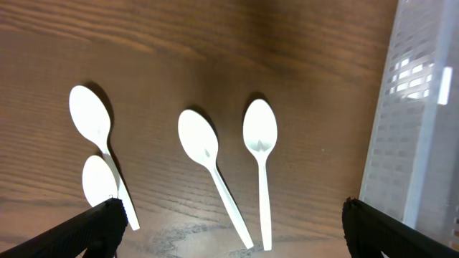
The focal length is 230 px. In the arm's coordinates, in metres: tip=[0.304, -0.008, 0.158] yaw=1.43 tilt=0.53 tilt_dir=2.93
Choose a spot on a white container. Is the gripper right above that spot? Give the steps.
White container: pixel (410, 182)
Where the gripper would land: (224, 169)
Offset right in the picture: about 0.151 m
Offset up in the picture: about -0.002 m
Picture right, in the arm's axes = (cos(yaw), sin(yaw)) = (cos(1.43), sin(1.43)) = (0.140, 0.990)
Picture up, in the arm's axes = (-sin(yaw), cos(yaw)) = (-0.990, 0.140)
Move = offset right * picture right + offset up * picture up = 0.151 * (0.140, 0.990) + (-0.002) * (-0.990, 0.140) = (0.023, 0.149) m
Target = tip + move = (0.304, -0.008) + (0.023, 0.149) = (0.327, 0.141) m
Length of the move = sqrt(0.023^2 + 0.149^2) = 0.151 m
Lined up (within 0.02 m)? 0.151 >= 0.02, so no
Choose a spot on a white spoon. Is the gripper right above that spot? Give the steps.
White spoon: pixel (196, 133)
Where the gripper would land: (224, 169)
Offset right in the picture: about -0.031 m
Offset up in the picture: about 0.040 m
Picture right, in the arm's axes = (cos(yaw), sin(yaw)) = (cos(1.43), sin(1.43)) = (0.140, 0.990)
Picture up, in the arm's axes = (-sin(yaw), cos(yaw)) = (-0.990, 0.140)
Move = offset right * picture right + offset up * picture up = -0.031 * (0.140, 0.990) + 0.040 * (-0.990, 0.140) = (-0.044, -0.025) m
Target = tip + move = (0.304, -0.008) + (-0.044, -0.025) = (0.260, -0.033) m
Length of the move = sqrt((-0.044)^2 + (-0.025)^2) = 0.051 m
Lined up (within 0.02 m)? 0.051 >= 0.02, so no
